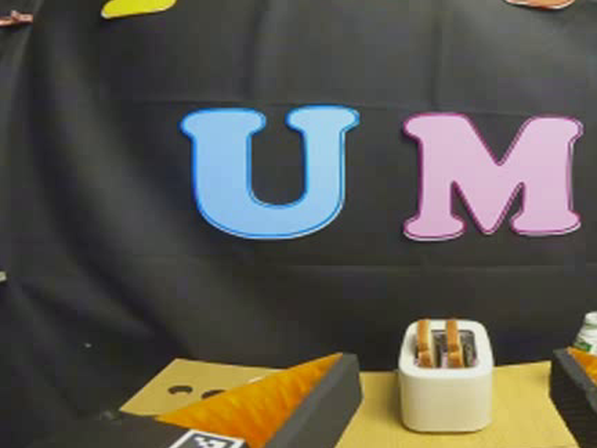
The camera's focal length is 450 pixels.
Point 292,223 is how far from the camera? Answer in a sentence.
The depth is 77.3 cm.

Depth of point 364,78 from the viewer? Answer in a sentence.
It's roughly 71.3 cm from the lens.

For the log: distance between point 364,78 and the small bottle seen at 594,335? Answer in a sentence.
I'd say 61.6 cm.

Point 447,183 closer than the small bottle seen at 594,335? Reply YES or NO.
NO

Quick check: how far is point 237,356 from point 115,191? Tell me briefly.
roughly 41.4 cm

